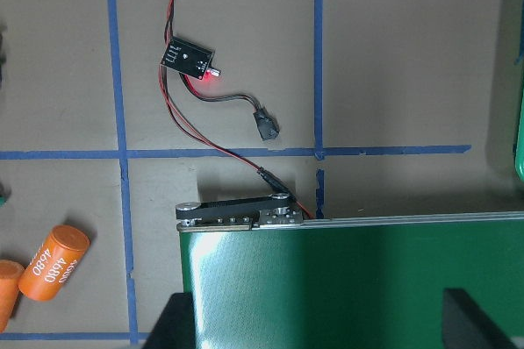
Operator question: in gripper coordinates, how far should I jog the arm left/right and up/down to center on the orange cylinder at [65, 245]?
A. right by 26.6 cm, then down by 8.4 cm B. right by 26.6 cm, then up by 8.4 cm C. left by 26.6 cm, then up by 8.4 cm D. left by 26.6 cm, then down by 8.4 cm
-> D
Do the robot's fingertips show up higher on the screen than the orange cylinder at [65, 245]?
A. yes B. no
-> B
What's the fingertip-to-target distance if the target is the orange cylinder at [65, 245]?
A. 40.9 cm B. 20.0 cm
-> A
